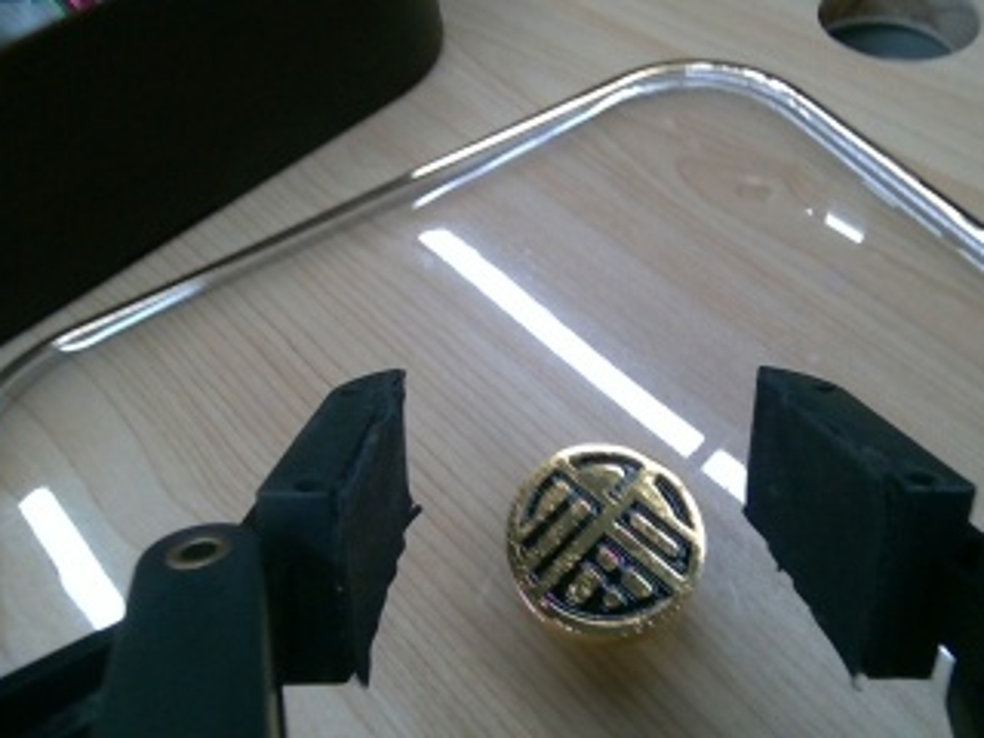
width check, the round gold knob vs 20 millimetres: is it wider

yes

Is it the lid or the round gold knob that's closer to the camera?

the round gold knob

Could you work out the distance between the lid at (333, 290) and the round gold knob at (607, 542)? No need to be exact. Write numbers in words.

one hundred nine millimetres

